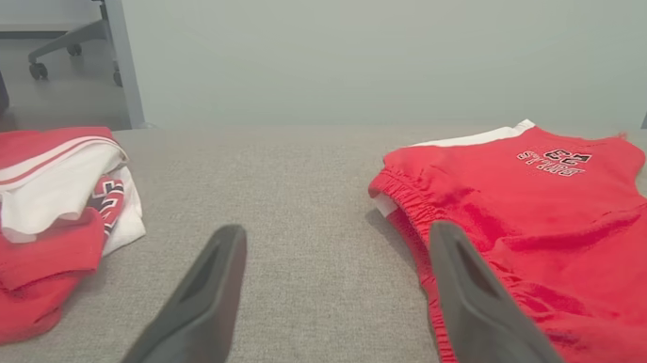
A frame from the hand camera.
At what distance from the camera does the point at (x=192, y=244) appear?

Relative to the camera, the point at (x=192, y=244) sits at a depth of 34.0 cm.

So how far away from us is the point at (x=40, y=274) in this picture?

From the viewpoint of this photo, the point at (x=40, y=274) is 28.6 cm away.

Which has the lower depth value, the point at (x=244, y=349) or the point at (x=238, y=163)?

Between the point at (x=244, y=349) and the point at (x=238, y=163), the one more in the foreground is the point at (x=244, y=349).

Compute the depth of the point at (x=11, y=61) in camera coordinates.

The point at (x=11, y=61) sits 246.2 cm from the camera.

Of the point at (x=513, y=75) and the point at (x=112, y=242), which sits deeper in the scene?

In terms of distance to the camera, between the point at (x=513, y=75) and the point at (x=112, y=242) the larger belongs to the point at (x=513, y=75).

